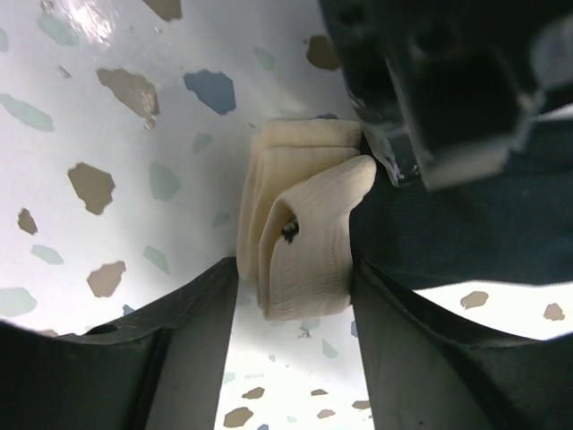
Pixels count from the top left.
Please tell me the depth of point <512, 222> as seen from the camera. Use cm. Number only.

15.6

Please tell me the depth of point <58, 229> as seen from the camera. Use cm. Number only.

13.3

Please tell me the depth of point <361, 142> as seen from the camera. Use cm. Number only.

12.2

